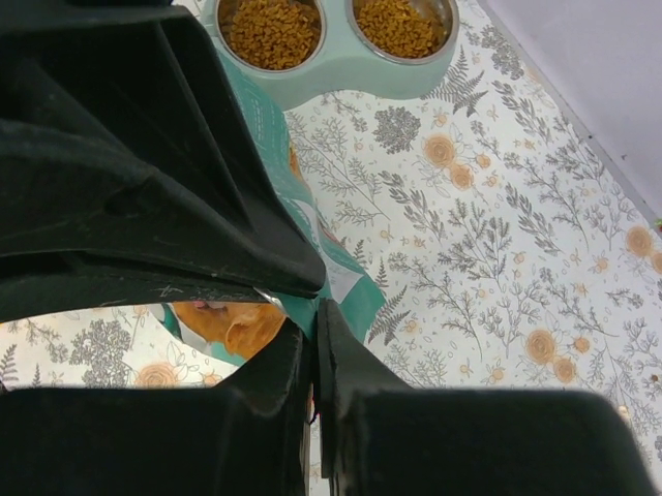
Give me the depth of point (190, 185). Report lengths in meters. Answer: 0.095 m.
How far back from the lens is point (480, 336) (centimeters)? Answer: 52.1 cm.
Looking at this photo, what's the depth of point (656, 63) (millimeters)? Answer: 501 mm.
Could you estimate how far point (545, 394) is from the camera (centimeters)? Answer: 3.4 cm.
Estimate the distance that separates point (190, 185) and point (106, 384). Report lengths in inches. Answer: 16.3 in.
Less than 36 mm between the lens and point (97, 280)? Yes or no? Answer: No.
